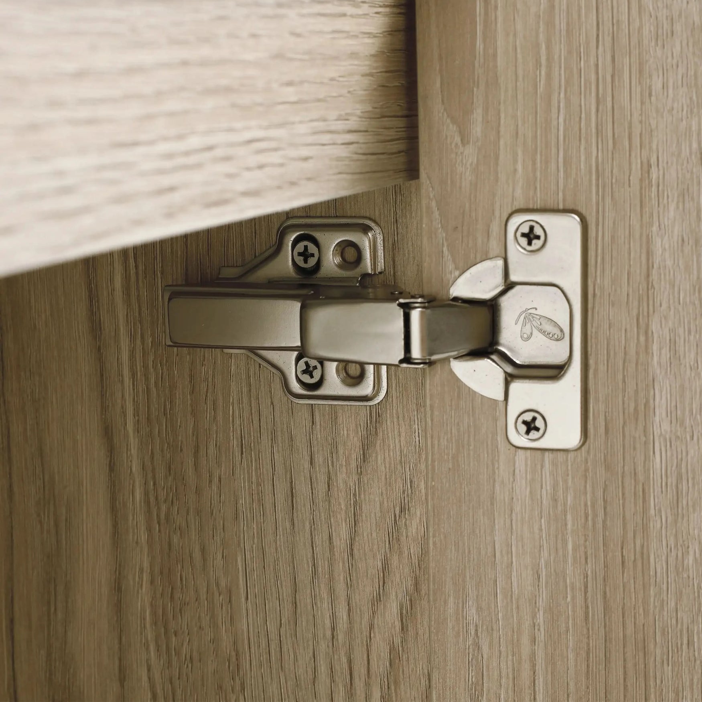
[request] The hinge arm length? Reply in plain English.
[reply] 85 mm or so.
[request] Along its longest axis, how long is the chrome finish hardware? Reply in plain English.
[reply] I make the chrome finish hardware about 109 mm.
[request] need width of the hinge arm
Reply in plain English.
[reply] I'd estimate 18 mm.
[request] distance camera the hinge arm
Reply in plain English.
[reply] About 413 mm from the camera.
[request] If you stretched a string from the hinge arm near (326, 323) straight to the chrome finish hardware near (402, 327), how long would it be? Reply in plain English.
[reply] That's roughly 23 mm.
